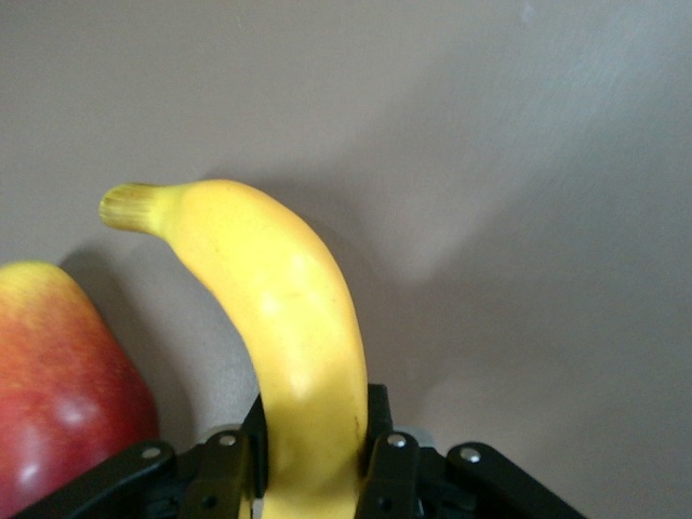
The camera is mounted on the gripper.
(1) Give the depth of pixel <325, 469> relative to the camera. Give it in cm. Leave out the unit.
Solution: 12.4
(2) From the camera, how far is pixel <96, 275>, in cm? Leave out the unit.
Solution: 20.1
(3) What's the z-distance of pixel <369, 77> from the camera, in cm? Leave out the unit.
Solution: 18.3
(4) Where along the depth axis is pixel <503, 458>, counting from the camera, in cm? Leave out the unit.
Solution: 10.9
(5) Camera-to-pixel <240, 495> range, in cm? Leave out the unit.
Solution: 8.8
(6) Please report the distance between the lens and pixel <34, 471>. Give it in cm. Leave out the unit.
Solution: 14.7
